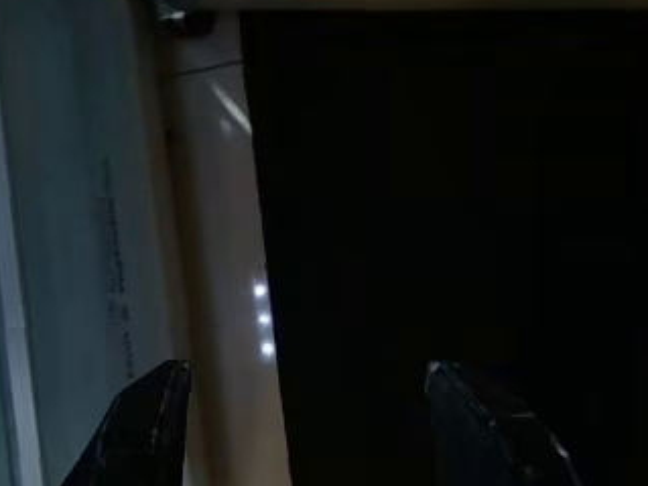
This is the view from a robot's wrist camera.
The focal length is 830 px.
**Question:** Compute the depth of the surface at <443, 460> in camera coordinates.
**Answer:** 10.6 cm

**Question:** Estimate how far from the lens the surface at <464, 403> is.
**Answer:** 9.4 cm

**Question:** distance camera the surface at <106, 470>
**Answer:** 7.8 cm

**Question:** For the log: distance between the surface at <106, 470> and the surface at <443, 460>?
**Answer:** 4.6 cm

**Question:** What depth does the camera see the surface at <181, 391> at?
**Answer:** 9.6 cm

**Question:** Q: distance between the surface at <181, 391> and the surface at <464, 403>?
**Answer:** 3.2 cm

